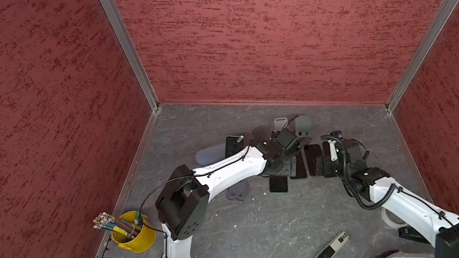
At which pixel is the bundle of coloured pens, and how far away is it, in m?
(103, 220), 0.697 m
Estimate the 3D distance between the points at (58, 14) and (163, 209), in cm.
61.8
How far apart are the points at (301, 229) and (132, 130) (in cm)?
81.3
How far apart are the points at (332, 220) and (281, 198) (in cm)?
19.6
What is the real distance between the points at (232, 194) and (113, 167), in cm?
46.9
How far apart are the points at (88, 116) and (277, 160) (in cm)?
63.3
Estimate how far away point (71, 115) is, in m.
0.727
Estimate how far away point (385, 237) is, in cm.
84.9
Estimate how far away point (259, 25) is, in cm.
93.3
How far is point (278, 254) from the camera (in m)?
0.810
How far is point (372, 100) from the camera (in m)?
1.258
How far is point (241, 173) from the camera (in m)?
0.567
